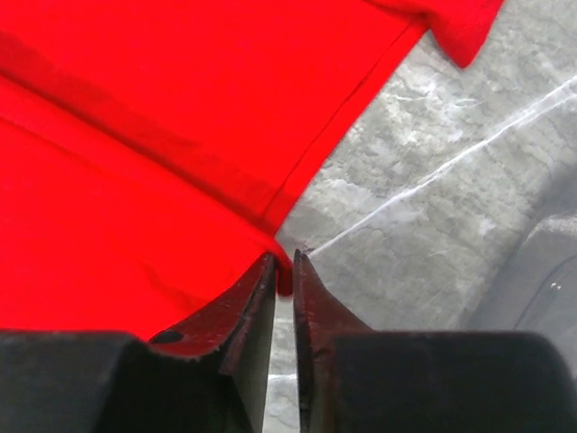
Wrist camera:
Q: what depth is point (161, 66) at
A: The distance from the camera to point (161, 66) is 15.5 centimetres.
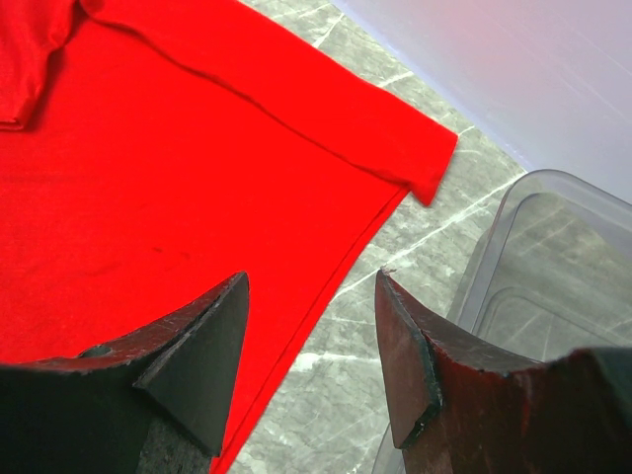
Q: what depth is point (39, 126) at
A: The distance from the camera to point (39, 126) is 32.8 centimetres.
